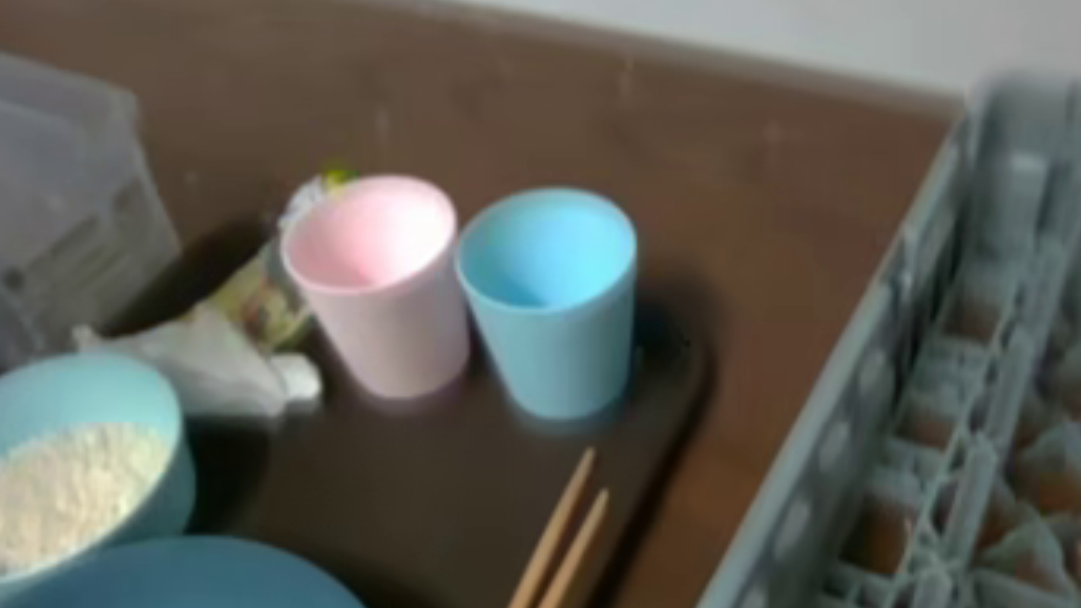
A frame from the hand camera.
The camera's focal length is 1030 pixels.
Query: Please, the length of the pinkish cup located at (x=370, y=240) (cm)?
Result: About 10.3 cm.
Query: With the gripper opened to 14 cm, will the pinkish cup located at (x=370, y=240) fit between the fingers? True or false?
Result: True.
Query: Give me the width of the light blue cup located at (x=546, y=247), please. In cm, please.
Result: My estimate is 6.5 cm.
Query: What's your best estimate of how long the light blue cup located at (x=546, y=247) is (cm)?
Result: It measures roughly 10.1 cm.
